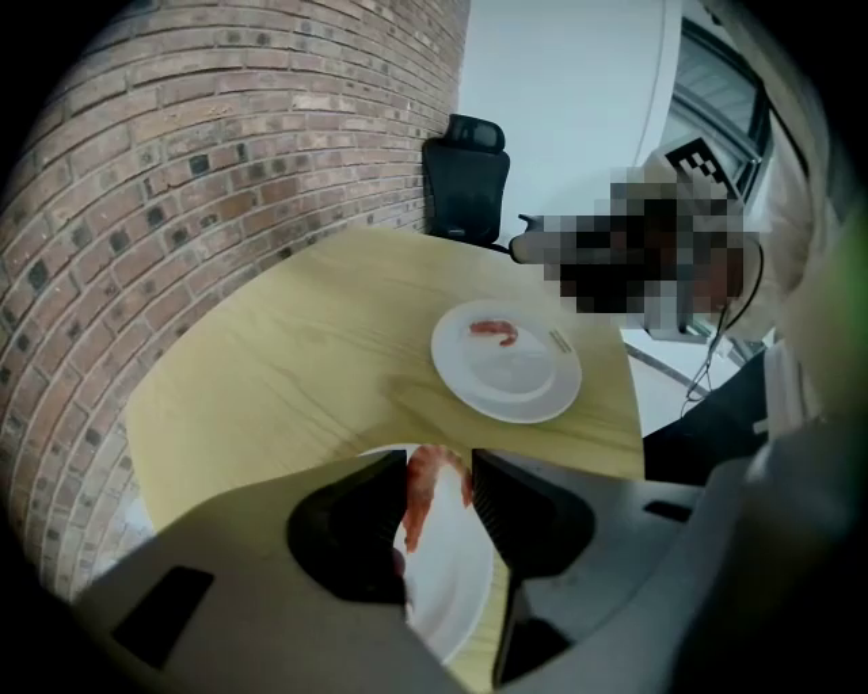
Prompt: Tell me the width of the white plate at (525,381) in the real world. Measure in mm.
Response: About 152 millimetres.

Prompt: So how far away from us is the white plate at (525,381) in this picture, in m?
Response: About 0.184 metres.

